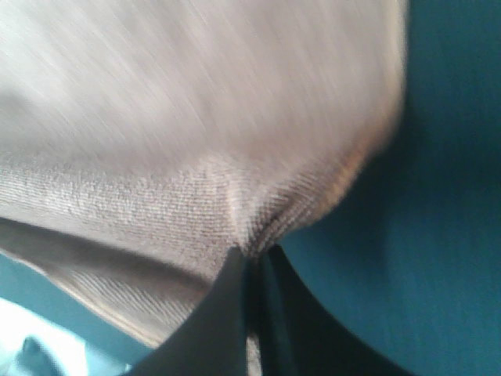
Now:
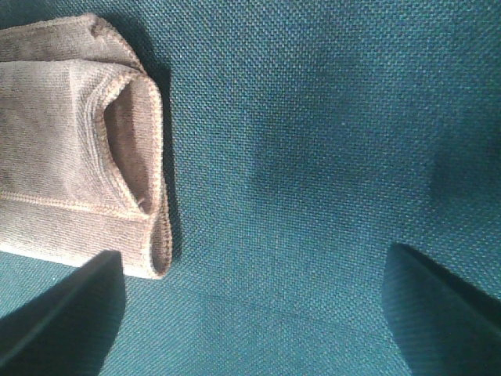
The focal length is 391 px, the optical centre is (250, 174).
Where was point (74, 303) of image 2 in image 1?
on the gripper
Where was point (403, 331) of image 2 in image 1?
on the gripper
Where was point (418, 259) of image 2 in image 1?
on the gripper
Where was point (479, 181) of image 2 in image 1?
out of view
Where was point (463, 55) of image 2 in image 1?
out of view
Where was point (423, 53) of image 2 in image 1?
out of view
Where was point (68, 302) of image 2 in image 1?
on the gripper
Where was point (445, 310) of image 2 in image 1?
on the gripper
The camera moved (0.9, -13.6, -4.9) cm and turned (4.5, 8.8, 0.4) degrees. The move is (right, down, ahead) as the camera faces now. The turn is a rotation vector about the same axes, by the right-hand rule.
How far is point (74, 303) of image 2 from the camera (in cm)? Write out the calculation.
Same point in image 1: it moves with the camera, so can't triangulate
Depth by eye ≈ 8.9 cm
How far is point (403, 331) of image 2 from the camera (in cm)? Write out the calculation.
Same point in image 1: it moves with the camera, so can't triangulate
Depth by eye ≈ 10.7 cm
